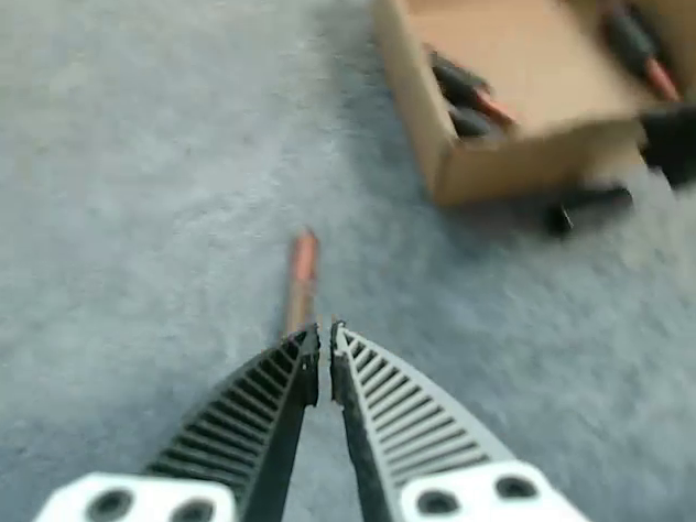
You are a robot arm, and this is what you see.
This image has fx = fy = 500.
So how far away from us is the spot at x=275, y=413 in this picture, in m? About 0.098 m.
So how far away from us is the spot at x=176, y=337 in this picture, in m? About 0.224 m.
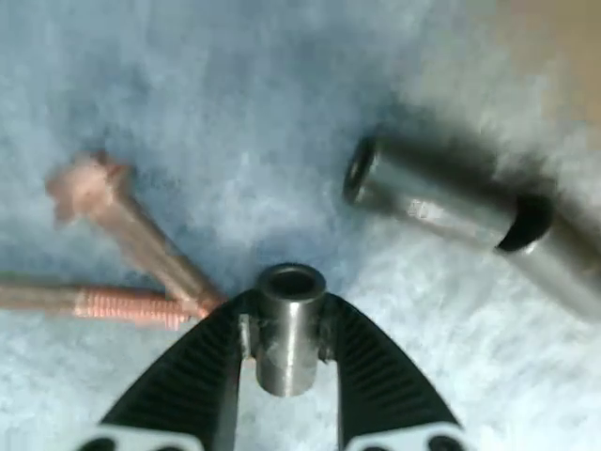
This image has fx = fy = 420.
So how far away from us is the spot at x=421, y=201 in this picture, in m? About 0.090 m.
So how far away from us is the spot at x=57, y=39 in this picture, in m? About 0.090 m.
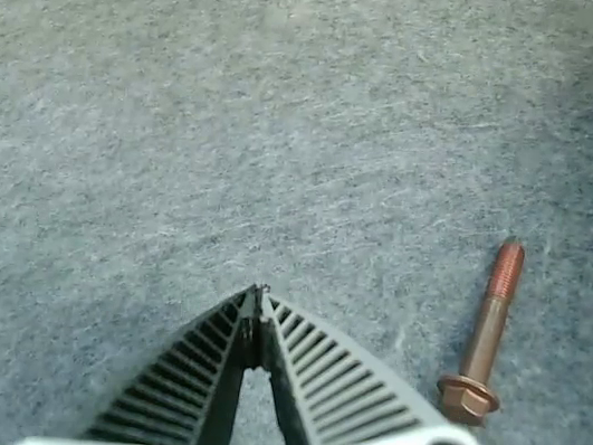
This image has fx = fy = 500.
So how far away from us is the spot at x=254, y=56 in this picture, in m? About 0.288 m.
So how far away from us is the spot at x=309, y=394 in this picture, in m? About 0.092 m.
